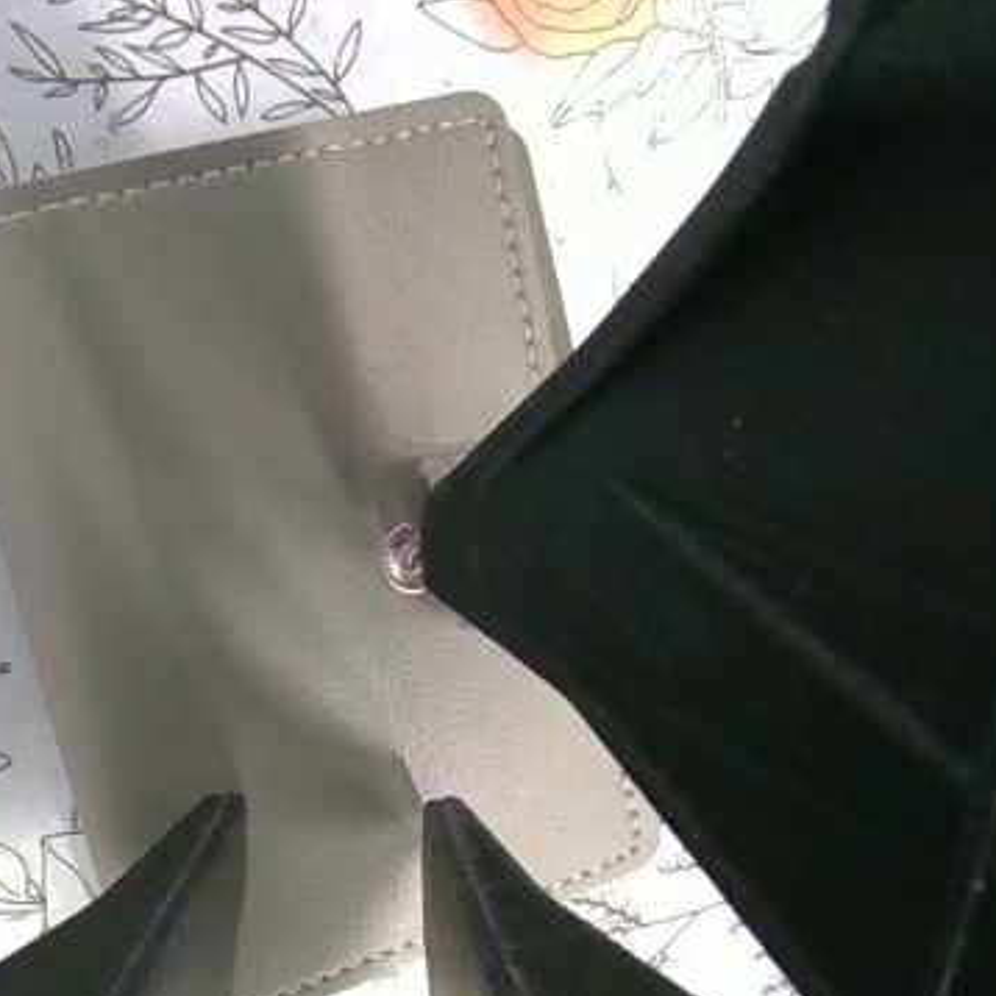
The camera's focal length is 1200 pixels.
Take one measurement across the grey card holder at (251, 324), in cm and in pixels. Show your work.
Real size ≈ 11.1 cm
Edges: (209, 146), (394, 959)
Size in pixels = √((394 − 209)² + (959 − 146)²) = 834 px
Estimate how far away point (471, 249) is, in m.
0.158
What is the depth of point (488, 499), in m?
0.122
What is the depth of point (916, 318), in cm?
7.4
